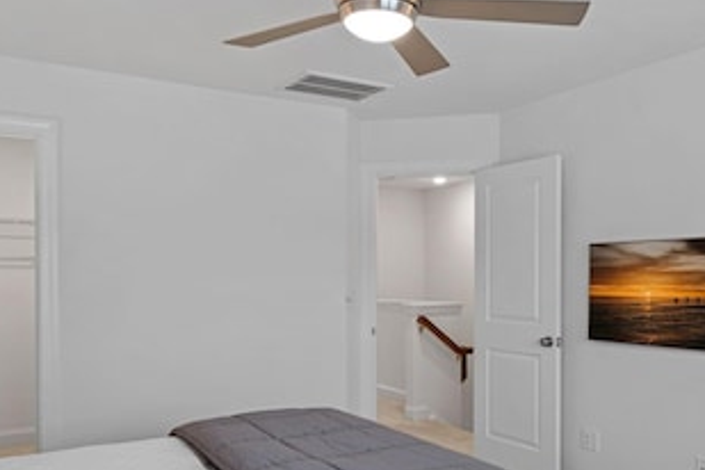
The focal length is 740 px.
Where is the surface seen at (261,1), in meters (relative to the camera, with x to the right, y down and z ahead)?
(-0.35, -0.92, 2.98)

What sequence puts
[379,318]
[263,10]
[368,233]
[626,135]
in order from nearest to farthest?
[263,10]
[626,135]
[368,233]
[379,318]

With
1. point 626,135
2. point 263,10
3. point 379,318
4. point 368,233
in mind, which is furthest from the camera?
point 379,318

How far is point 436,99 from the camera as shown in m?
4.49

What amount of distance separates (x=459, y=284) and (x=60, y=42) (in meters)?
4.55

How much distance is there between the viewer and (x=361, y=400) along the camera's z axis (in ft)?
15.8

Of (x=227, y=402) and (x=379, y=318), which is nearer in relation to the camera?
(x=227, y=402)

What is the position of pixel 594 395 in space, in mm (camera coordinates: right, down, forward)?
(1370, 907, 4055)

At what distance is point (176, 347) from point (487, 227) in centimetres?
202

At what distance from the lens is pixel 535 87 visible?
4211 mm

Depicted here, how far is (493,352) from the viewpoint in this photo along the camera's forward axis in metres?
4.62

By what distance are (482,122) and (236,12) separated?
2.20 meters

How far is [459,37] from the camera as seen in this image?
11.2 feet

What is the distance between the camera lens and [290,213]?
15.1ft

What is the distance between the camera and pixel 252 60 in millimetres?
3806

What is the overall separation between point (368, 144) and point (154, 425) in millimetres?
2205

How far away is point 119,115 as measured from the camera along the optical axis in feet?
13.6

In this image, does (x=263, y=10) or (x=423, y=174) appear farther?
(x=423, y=174)

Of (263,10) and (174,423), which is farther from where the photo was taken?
(174,423)

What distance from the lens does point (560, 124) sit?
431cm

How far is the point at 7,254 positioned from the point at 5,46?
6.80 feet

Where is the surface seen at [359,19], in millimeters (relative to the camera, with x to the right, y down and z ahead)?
(26, -621, 2143)

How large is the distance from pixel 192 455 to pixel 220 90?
7.82ft
